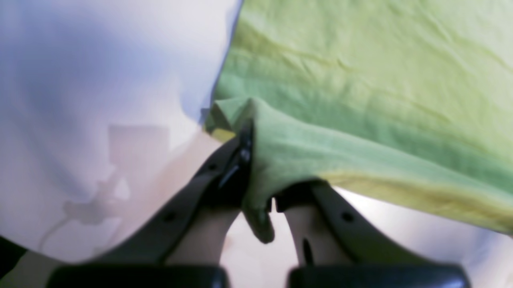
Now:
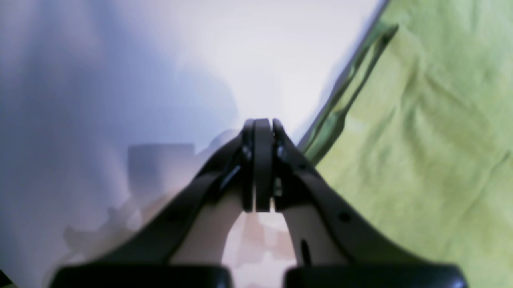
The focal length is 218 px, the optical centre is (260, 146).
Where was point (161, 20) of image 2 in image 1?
out of view
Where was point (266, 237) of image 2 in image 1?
[209, 142]
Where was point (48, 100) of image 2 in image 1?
out of view
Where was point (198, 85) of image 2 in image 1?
[121, 18]
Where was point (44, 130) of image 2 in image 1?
out of view
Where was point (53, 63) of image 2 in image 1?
out of view
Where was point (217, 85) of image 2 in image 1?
[138, 15]
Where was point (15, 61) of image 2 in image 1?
out of view
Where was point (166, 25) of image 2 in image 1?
out of view
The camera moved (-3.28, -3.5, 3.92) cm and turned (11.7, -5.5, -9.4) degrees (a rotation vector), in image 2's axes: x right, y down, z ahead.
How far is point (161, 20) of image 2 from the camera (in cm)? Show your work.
In image 1: out of view, so can't triangulate
Depth by eye ≈ 16.5 cm
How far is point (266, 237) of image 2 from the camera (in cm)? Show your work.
In image 1: (209, 142)
Lens distortion: small
With the camera's turn undone = (209, 142) rotated by (-11.7, 5.5, 9.4) degrees = (228, 180)
Disparity in y = 180 − 237 = -57 px
Pixels from centre = 180 − 146 = 34 px
Depth = (focal length × move down − pixels from centre × move ahead) ÷ disparity = (218 × (-3.5) − 34 × 3.92) ÷ (-57) = (-763 − 133.28) ÷ (-57) = -896.28 ÷ (-57) = 15.7 cm
